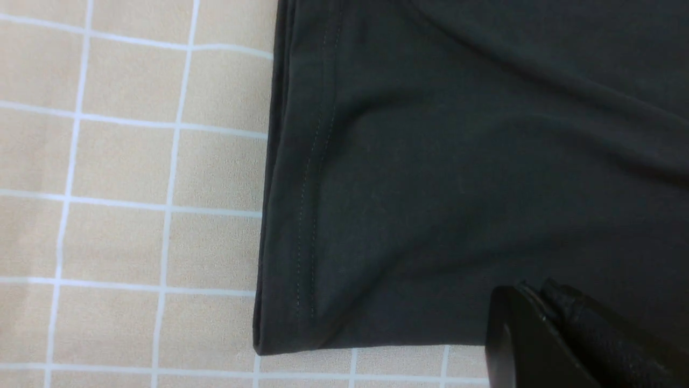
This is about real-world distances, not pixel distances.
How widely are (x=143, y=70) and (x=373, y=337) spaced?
0.171 metres

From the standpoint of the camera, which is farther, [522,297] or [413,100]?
[413,100]

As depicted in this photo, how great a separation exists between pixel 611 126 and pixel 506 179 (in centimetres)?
6.3

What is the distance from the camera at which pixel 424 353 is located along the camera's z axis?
0.254m

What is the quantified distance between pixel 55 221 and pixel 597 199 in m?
0.268

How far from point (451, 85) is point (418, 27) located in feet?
0.112

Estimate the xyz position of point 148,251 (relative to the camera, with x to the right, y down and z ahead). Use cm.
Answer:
(-9.5, 2.5, 23.4)

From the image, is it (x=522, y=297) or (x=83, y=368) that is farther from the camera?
(x=83, y=368)

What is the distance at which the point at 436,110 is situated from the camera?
0.248 meters

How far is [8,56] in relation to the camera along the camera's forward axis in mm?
226

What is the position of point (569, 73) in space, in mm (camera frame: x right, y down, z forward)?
(113, -64, 247)

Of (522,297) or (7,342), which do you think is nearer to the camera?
(522,297)

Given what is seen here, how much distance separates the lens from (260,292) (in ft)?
0.770

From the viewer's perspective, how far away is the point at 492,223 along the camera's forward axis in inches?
9.72

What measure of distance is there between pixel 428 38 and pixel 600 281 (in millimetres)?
156

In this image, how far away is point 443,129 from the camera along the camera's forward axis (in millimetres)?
247

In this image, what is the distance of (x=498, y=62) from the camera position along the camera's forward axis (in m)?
0.248

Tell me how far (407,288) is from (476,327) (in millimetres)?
42

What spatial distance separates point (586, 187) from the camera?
254 millimetres

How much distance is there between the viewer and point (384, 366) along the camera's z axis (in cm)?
25.0

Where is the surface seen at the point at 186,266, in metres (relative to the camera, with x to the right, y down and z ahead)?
(-0.077, 0.032, 0.237)
